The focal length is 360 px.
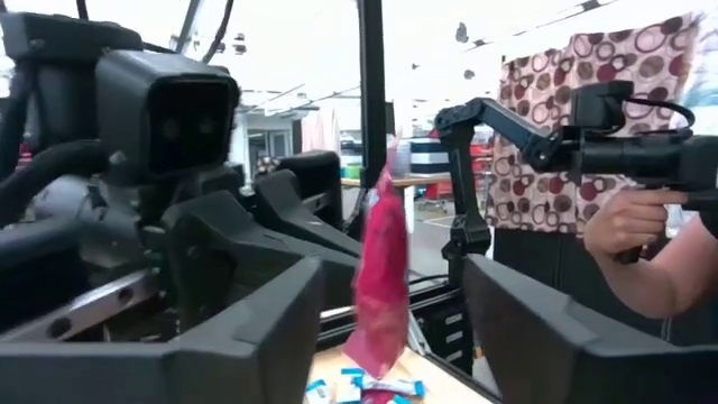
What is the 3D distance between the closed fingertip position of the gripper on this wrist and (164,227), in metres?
0.085

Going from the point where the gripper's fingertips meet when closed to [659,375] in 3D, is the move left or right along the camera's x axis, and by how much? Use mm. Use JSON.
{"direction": "right", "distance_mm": 27}

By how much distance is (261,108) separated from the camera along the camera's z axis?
4297mm

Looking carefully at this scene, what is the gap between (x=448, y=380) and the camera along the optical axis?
1.661 ft

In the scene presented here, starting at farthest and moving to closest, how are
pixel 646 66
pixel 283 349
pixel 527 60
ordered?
pixel 527 60 → pixel 646 66 → pixel 283 349

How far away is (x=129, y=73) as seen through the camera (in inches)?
5.72

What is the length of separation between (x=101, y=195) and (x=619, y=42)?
215.4 cm

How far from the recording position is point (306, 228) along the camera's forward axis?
151 millimetres

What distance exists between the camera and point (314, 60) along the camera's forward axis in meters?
4.196

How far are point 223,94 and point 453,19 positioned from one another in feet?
14.220

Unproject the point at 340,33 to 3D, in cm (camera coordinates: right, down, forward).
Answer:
(-24.8, -197.2, 414.5)

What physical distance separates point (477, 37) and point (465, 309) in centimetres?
390.5

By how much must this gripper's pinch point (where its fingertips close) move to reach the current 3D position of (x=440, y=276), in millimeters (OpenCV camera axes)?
(176, 150, 756)

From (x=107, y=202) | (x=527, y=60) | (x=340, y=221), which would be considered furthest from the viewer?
(x=527, y=60)

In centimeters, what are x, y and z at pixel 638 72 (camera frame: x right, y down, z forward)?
(125.3, -60.2, 162.7)

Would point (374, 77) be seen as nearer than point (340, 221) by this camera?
No

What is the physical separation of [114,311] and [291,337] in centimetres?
9.0

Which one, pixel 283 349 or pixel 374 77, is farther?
pixel 374 77

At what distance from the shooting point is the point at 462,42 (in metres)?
3.958

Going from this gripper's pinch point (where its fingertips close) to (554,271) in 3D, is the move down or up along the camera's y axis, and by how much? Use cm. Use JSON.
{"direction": "down", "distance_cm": 39.0}

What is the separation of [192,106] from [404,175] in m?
2.163

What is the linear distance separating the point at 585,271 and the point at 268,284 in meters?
2.390

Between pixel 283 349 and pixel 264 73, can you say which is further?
pixel 264 73

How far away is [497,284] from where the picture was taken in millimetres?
85

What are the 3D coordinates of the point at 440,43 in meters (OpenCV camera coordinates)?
(0.859, -1.782, 3.976)

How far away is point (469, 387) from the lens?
0.491 meters

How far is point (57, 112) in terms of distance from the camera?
178 millimetres
